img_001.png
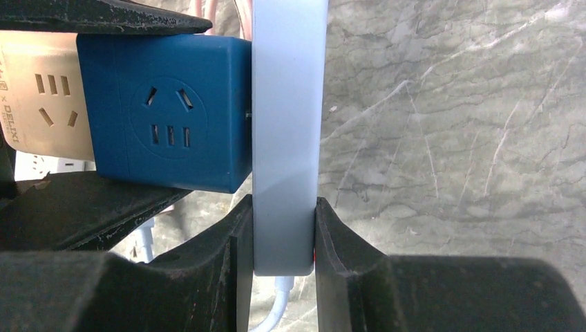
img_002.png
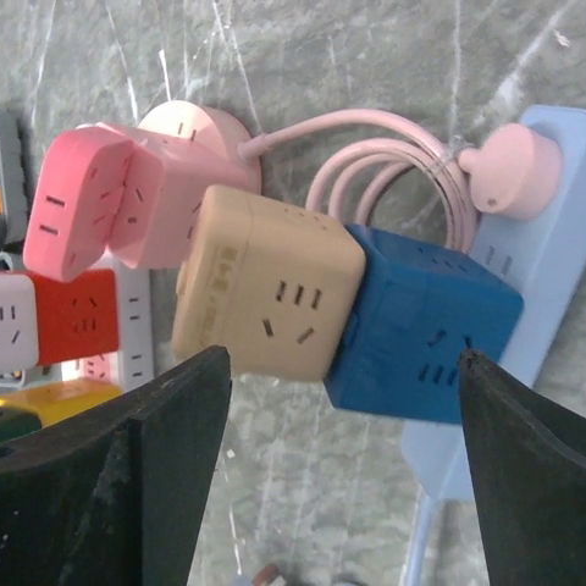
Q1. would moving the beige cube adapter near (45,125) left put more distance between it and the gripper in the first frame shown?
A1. yep

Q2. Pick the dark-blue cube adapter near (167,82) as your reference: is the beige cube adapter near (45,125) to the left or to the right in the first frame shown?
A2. left

